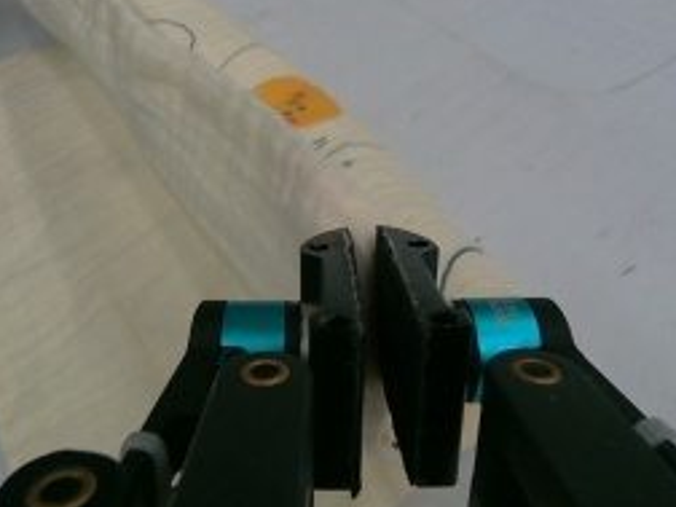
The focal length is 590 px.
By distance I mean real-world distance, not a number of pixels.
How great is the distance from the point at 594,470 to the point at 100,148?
0.788ft

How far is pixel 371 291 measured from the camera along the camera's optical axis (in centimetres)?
10.6

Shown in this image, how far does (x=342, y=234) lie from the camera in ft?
0.335

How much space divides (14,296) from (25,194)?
5.4 centimetres

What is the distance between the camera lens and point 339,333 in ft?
0.251

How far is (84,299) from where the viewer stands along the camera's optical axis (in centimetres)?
20.2

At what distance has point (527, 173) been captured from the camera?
0.675 ft

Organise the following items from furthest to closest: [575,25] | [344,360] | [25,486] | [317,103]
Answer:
[575,25] → [317,103] → [344,360] → [25,486]

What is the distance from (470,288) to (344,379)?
9.7 cm

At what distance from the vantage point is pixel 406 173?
8.17 inches

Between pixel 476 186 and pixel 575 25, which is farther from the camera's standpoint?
pixel 575 25

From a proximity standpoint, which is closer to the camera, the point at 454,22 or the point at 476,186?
the point at 476,186

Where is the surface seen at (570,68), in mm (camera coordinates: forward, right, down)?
(233, 90, -72)

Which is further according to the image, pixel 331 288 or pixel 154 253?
pixel 154 253

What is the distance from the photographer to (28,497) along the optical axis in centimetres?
5.2

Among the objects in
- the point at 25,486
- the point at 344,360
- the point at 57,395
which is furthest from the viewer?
the point at 57,395

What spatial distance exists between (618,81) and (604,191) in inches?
2.21

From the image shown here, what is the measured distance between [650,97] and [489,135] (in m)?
0.059

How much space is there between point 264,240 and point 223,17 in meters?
0.147

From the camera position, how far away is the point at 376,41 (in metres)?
0.262

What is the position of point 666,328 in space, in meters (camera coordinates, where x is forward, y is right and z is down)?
(0.166, 0.090, 0.021)

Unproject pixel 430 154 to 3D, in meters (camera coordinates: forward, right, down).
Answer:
(0.218, 0.034, -0.037)

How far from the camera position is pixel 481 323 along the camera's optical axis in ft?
0.270
